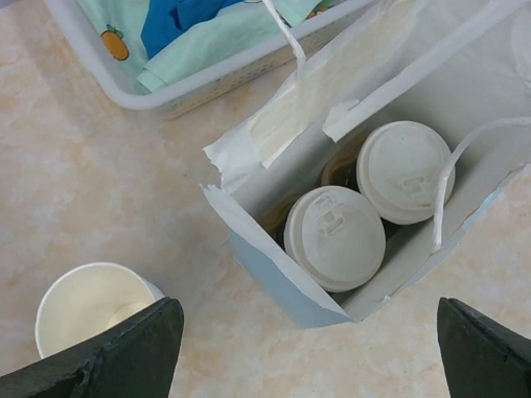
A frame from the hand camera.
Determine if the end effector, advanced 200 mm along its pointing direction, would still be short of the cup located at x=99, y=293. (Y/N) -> N
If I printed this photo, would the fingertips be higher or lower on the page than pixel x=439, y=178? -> In the photo, the fingertips appear lower than pixel x=439, y=178.
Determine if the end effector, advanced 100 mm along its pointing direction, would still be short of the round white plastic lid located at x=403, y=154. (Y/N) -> Y
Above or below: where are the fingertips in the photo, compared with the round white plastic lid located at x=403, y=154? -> In the photo, the fingertips are below the round white plastic lid located at x=403, y=154.
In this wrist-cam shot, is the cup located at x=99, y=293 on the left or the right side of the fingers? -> From what I can see, left.
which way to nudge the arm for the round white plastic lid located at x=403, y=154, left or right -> right
